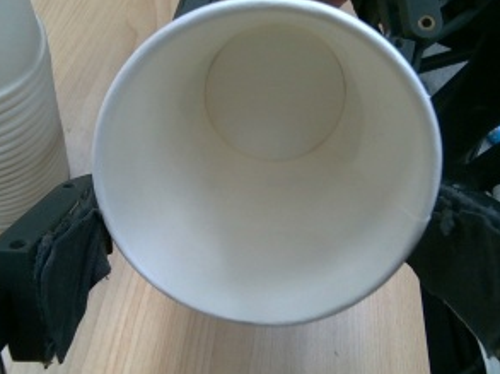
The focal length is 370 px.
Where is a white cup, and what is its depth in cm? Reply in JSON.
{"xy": [267, 168], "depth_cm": 12.3}
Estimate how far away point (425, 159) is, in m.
0.072
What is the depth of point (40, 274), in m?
0.066
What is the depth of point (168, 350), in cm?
19.4
